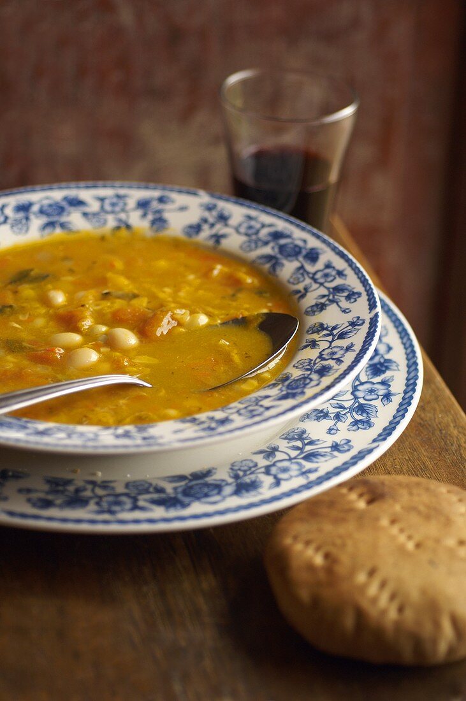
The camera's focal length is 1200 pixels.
<question>How far away from the viewer does the drinking glass at (287, 139) sit? Give it in cm. Digits only.</question>
<answer>61.9</answer>
<question>Would you mind estimating how wide the drinking glass at (287, 139) is? Give it in cm. Digits only.</question>
<answer>6.7</answer>
<question>For this image, determine the depth of the wine glass rim at (288, 120). Give it in cm. Digits only.</question>
<answer>60.6</answer>
<question>What is the longest measurement of the wine glass rim at (288, 120)? Give it in cm. Digits only.</question>
<answer>7.3</answer>
